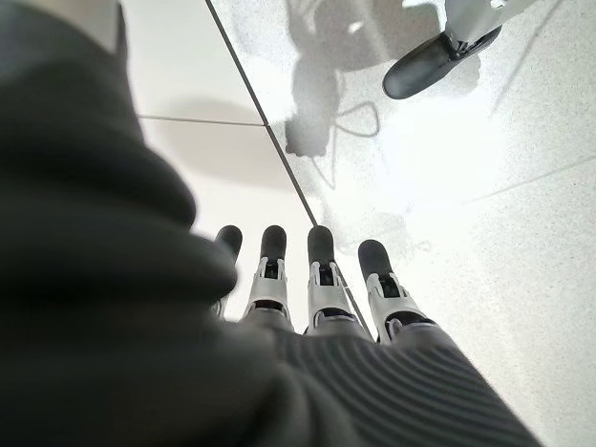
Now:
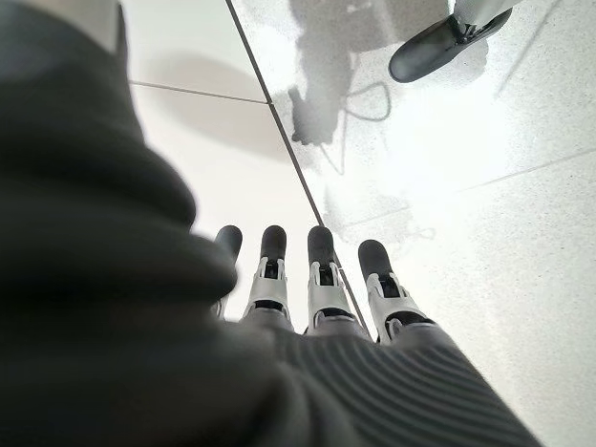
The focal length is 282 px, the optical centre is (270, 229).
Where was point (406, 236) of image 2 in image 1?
[411, 251]
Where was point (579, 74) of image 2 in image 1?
[574, 83]
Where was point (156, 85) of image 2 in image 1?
[152, 114]
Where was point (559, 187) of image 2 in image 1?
[563, 196]
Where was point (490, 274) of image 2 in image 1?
[500, 287]
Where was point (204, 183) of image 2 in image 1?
[204, 210]
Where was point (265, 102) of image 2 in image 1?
[261, 125]
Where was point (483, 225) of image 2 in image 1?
[489, 238]
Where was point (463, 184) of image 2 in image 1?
[466, 197]
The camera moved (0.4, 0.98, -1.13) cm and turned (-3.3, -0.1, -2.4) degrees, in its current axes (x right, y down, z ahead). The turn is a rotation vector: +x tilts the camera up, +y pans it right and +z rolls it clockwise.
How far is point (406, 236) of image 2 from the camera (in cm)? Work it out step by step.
Match in image 1: (411, 251)
Lens distortion: small
With the camera's turn undone = (411, 251) rotated by (3.3, 0.1, 2.4) degrees = (410, 241)
Shift in y = 241 - 236 = 5 px, too small to triangulate
Estimated depth: about 59.6 cm
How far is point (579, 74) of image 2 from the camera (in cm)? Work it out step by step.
Match in image 1: (574, 83)
Lens distortion: too large to triangulate
Estimated depth: about 43.8 cm
